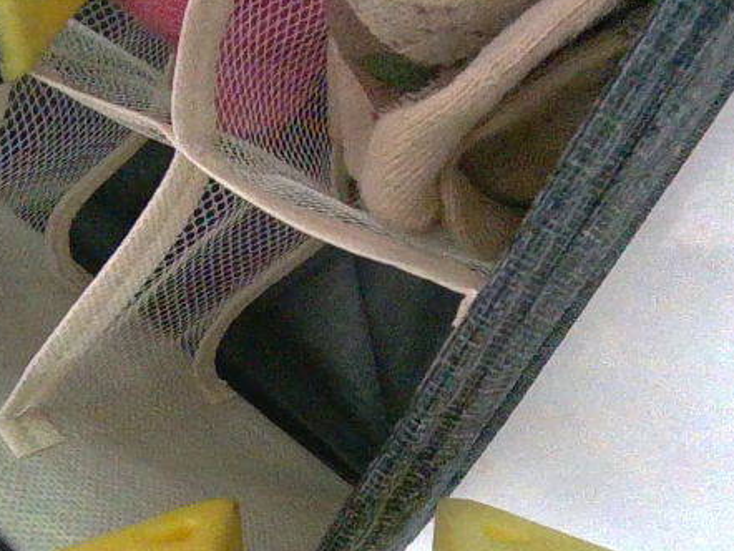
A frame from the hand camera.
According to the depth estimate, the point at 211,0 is 0.108 m from the camera.
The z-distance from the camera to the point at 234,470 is 0.156 m.
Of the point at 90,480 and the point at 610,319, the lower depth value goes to the point at 90,480.
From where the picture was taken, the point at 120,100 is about 0.130 m away.
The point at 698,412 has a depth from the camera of 0.151 m.
